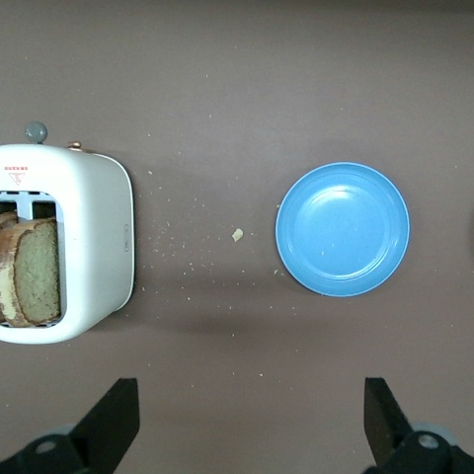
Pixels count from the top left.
<question>To shove the blue plate located at 343,222 toward the middle of the image, which side of it do you press on, right or left?</question>
<answer>right</answer>
<question>If the blue plate located at 343,222 swapped spots with whatever lies at the centre of the frame, would the blue plate located at 343,222 head left or right?</question>
<answer>left</answer>
